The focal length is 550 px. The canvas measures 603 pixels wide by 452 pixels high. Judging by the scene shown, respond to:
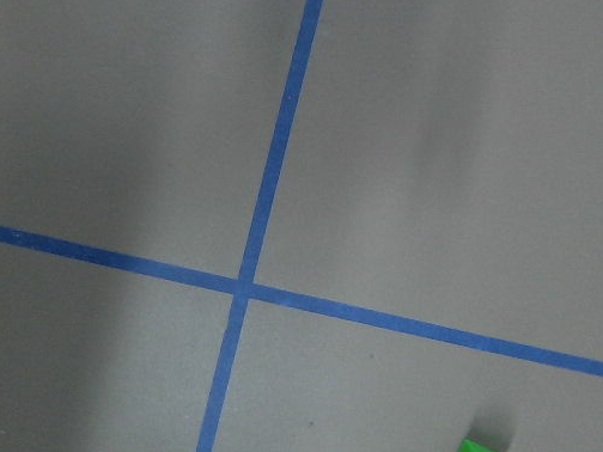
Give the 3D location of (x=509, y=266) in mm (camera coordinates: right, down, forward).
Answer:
(135, 26, 361)

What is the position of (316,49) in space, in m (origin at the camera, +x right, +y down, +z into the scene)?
(0.009, -0.108, 0.334)

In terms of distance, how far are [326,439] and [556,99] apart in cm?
26.5

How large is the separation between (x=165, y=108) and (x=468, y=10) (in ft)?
0.64

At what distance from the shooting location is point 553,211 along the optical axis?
0.36 metres

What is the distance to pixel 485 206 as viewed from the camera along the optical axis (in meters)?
0.35

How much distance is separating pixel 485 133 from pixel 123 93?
0.737ft

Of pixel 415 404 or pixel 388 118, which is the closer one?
pixel 388 118

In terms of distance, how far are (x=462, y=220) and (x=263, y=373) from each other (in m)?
0.16

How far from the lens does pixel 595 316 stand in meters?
0.37

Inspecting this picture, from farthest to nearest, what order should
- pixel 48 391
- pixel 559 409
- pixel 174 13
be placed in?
pixel 559 409 > pixel 48 391 > pixel 174 13

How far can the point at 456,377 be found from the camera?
369 millimetres

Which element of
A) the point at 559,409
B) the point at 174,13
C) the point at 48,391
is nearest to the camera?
the point at 174,13

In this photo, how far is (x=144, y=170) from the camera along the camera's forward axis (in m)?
0.34

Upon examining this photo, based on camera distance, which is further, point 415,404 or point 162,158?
point 415,404

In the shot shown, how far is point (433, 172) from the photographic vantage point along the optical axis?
13.75 inches

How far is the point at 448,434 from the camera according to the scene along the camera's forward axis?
1.226ft

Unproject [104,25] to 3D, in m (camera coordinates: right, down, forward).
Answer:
(-0.117, -0.119, 0.324)

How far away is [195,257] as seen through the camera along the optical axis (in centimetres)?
34.7

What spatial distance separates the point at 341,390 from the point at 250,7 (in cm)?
24.8

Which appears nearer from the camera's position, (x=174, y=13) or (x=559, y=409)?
(x=174, y=13)

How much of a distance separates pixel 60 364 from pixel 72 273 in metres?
0.06

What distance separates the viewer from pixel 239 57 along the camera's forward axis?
0.33m
